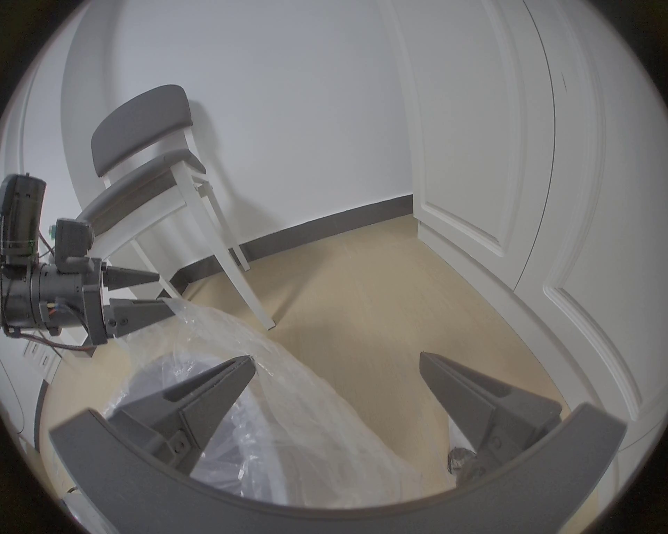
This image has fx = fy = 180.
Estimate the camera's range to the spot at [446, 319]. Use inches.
Around 14.0 in.
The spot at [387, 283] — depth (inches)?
Around 19.1 in.
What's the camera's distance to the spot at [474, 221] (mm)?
Roughly 322 mm from the viewpoint.
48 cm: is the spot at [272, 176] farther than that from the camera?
Yes.
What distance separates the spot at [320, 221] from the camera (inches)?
Somewhere near 29.0 in.
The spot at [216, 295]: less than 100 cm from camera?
Yes.
